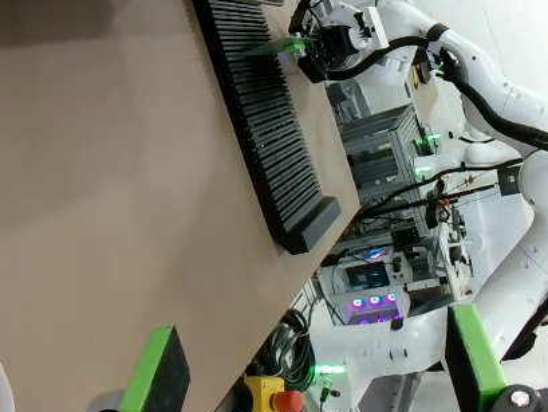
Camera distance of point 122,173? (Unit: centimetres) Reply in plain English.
Point 122,173 is at a depth of 46.0 centimetres.

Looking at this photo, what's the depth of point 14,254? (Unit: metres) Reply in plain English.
Point 14,254 is at a depth of 0.334 metres.

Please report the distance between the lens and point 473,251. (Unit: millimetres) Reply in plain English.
In camera coordinates, point 473,251 has a depth of 2598 millimetres.

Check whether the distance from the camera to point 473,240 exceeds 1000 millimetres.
yes

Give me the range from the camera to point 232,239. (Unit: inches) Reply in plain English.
The depth of point 232,239 is 23.9 inches.

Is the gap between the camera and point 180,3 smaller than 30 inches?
yes

